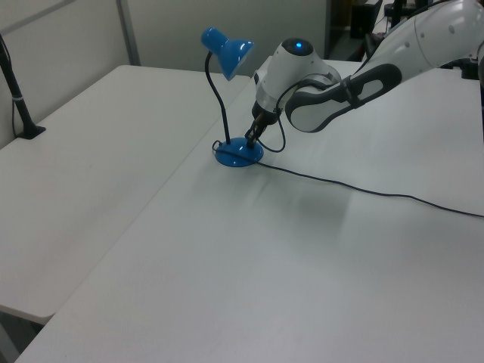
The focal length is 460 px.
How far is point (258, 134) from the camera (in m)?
1.244
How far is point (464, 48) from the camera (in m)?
0.846
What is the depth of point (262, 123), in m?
1.184
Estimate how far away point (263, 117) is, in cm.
116.7
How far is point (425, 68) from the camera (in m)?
0.901
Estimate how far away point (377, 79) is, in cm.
90.7
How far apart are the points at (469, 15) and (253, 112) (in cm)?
53.5
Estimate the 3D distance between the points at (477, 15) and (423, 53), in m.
0.105
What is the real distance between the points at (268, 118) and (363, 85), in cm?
30.4
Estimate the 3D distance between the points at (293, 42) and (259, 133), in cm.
28.9
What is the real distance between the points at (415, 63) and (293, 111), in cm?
26.2
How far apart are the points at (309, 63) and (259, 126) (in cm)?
23.2
